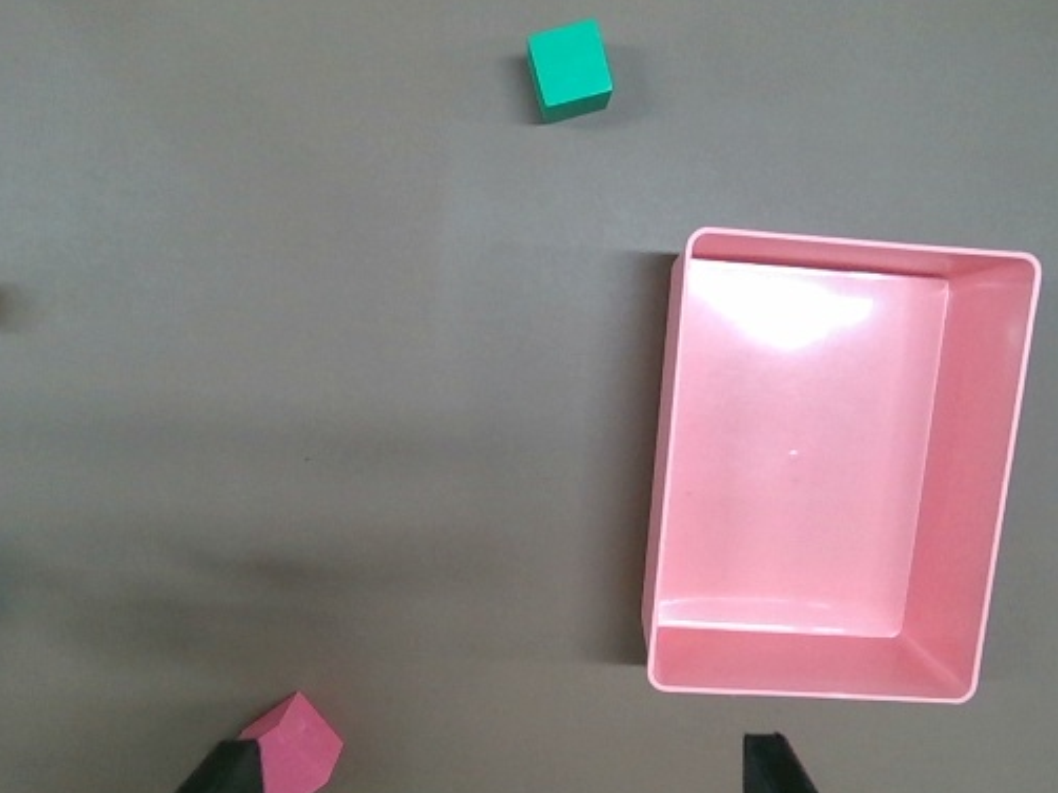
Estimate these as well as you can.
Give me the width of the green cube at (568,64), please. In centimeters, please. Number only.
5.0
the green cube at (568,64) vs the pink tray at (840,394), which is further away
pink tray
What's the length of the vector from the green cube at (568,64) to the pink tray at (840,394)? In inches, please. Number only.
12.7
